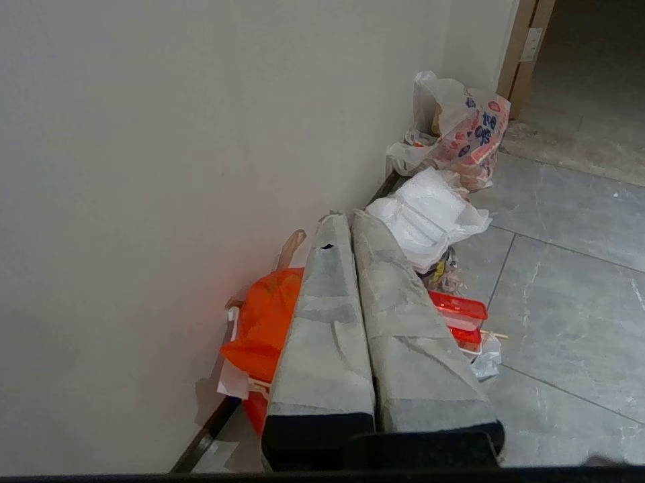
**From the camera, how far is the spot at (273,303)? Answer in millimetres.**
It's roughly 638 millimetres from the lens.

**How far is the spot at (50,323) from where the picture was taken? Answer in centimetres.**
It's about 42.8 centimetres away.

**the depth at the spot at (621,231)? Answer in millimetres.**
Looks like 1168 millimetres.

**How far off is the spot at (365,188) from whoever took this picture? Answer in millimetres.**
Estimated at 1135 millimetres.

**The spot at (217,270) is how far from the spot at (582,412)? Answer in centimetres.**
I get 72.1 centimetres.

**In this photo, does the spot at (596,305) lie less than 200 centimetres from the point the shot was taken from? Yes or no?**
yes

